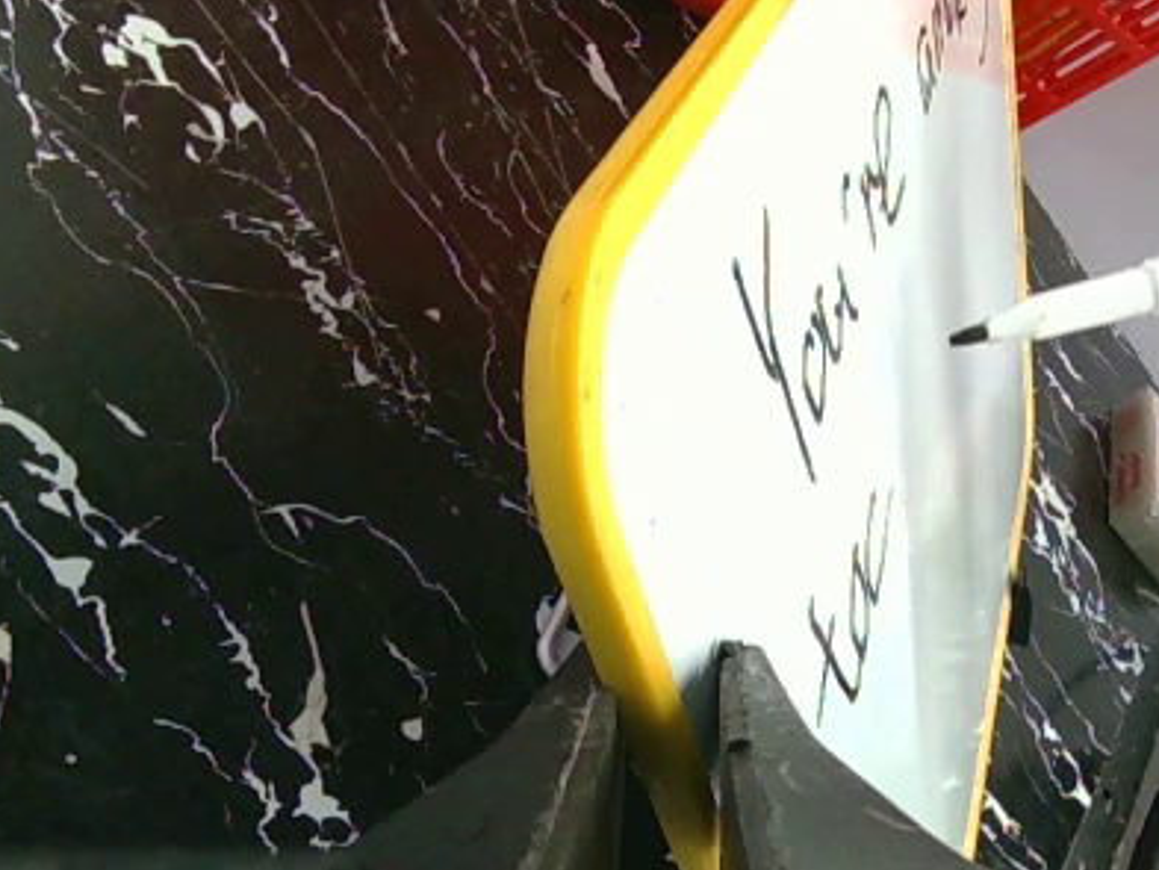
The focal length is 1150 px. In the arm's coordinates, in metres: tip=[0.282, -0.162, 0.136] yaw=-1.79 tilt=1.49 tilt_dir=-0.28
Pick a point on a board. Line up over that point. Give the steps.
Board: at (774, 464)
Where the gripper would land: (662, 675)
Offset right in the image ≈ 0.009 m
Offset up in the image ≈ 0.032 m
Image right, in the arm's axes = (cos(yaw), sin(yaw)) = (cos(-1.79), sin(-1.79)) = (-0.217, -0.976)
Image up, in the arm's axes = (-sin(yaw), cos(yaw)) = (0.976, -0.217)
Move = offset right × image right + offset up × image up = 0.009 × (-0.217, -0.976) + 0.032 × (0.976, -0.217) = (0.029, -0.016) m
New position = tip + move = (0.282, -0.162) + (0.029, -0.016) = (0.311, -0.178) m
Length of the move = √(0.029² + (-0.016)²) = 0.033 m
Lined up before moving (within 0.02 m)? 0.033 ≥ 0.02, so no
